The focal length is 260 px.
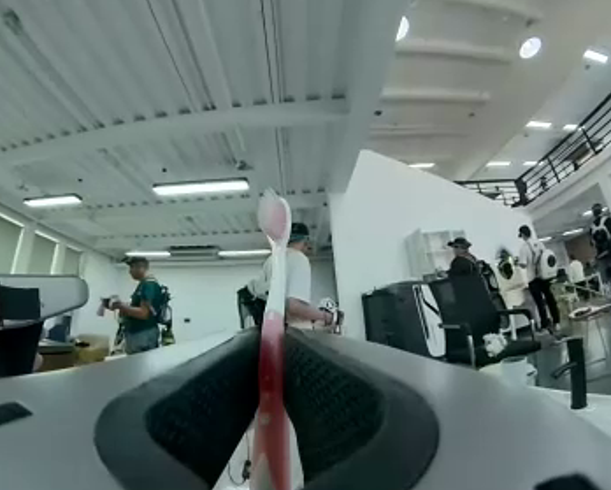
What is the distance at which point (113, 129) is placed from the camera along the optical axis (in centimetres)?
199.6

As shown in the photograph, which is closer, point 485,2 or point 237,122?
point 237,122

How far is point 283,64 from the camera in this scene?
5.587ft

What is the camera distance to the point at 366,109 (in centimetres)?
195.7

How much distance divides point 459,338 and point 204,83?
106.18 inches

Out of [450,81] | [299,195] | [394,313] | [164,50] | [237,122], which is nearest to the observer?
[164,50]

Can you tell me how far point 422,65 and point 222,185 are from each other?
5464mm

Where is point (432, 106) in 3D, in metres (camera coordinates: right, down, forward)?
(3.489, -3.563, 6.155)

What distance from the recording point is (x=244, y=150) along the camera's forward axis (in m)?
2.476

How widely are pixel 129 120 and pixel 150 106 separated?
0.317 m

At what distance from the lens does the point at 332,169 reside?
118.70 inches

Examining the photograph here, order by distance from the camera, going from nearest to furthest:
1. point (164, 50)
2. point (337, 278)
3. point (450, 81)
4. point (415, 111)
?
point (164, 50)
point (337, 278)
point (450, 81)
point (415, 111)

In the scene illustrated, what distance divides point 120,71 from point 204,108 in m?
0.781

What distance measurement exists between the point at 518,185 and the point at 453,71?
3494 mm

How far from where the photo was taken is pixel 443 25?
397.5 cm

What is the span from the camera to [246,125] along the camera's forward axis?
209.2 cm

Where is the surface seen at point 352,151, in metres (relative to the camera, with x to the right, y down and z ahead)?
(0.481, -0.921, 2.534)

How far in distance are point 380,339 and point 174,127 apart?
9.554 feet

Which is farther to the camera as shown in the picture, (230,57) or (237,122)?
(237,122)

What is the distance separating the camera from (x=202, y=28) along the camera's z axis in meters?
1.307

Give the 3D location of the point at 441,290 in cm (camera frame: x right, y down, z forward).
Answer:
(102.5, 36.2, 193.2)

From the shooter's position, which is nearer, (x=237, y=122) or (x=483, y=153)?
(x=237, y=122)

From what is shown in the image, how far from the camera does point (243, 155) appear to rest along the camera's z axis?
109.52 inches
